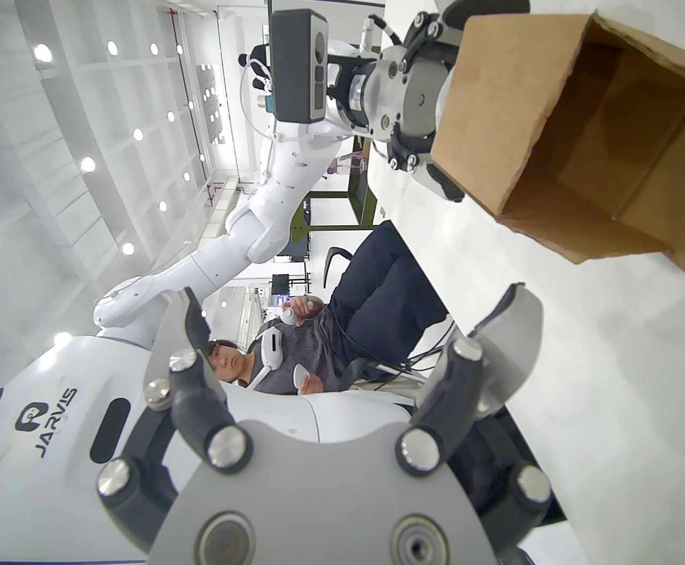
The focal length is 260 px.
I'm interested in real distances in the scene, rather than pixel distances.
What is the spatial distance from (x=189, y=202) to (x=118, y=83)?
280.0 cm

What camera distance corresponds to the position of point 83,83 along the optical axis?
366.1 cm

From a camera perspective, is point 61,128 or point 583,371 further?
point 61,128

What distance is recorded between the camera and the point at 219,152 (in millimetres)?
7005

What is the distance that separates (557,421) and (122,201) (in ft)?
19.650

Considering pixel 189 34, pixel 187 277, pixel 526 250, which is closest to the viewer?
pixel 526 250

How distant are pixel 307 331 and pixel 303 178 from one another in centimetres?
72.8

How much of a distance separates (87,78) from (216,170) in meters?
3.628

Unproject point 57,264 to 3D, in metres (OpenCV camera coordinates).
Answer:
(-4.159, -0.055, 3.665)

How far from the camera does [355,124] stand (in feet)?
0.877

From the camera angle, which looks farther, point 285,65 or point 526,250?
point 526,250

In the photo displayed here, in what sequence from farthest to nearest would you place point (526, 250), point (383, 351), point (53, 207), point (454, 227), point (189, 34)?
1. point (189, 34)
2. point (53, 207)
3. point (383, 351)
4. point (454, 227)
5. point (526, 250)

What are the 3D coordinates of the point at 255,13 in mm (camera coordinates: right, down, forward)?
(-1550, -5307, 5008)

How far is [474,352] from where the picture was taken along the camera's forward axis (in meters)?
0.074

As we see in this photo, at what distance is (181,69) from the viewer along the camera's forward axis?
5.854 meters

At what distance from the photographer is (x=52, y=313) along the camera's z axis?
347.2cm

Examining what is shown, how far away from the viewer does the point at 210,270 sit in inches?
19.22

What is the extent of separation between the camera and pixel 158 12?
4966mm

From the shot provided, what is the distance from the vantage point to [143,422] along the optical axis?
0.072m

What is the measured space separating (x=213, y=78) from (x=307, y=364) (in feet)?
24.936

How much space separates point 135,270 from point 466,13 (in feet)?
20.400

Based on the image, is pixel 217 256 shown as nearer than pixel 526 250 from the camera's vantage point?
No

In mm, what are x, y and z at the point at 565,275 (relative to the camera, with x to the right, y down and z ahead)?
(159, 5, 161)
